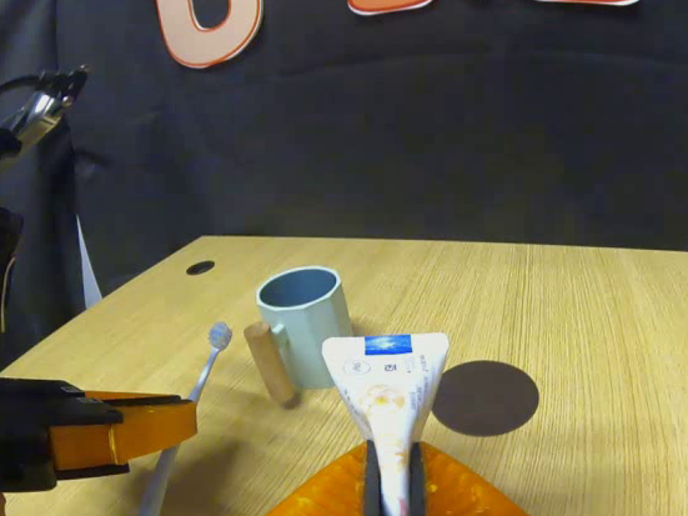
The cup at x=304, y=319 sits 12.4 in from the camera.
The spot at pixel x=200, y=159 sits 28.4 in from the camera.
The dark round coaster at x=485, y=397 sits 11.4 in from the camera.
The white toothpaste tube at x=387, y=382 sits 5.7 in from the camera.
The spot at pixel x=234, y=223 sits 31.0 in from the camera.
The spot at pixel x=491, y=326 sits 14.8 in from the camera.
